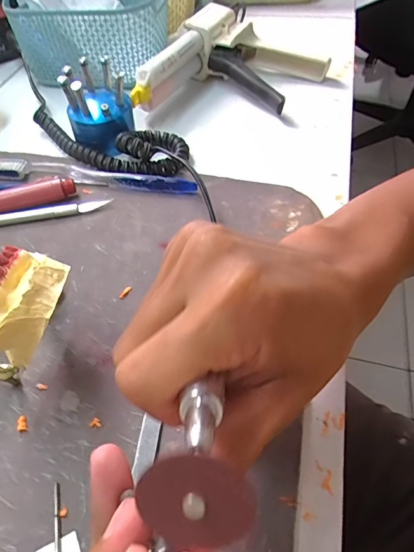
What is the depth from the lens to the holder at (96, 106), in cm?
36.8
